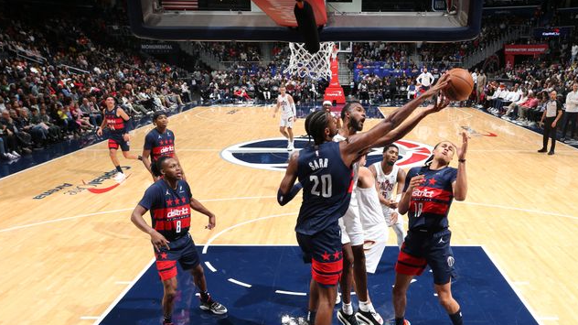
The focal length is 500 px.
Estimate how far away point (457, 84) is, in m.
3.531
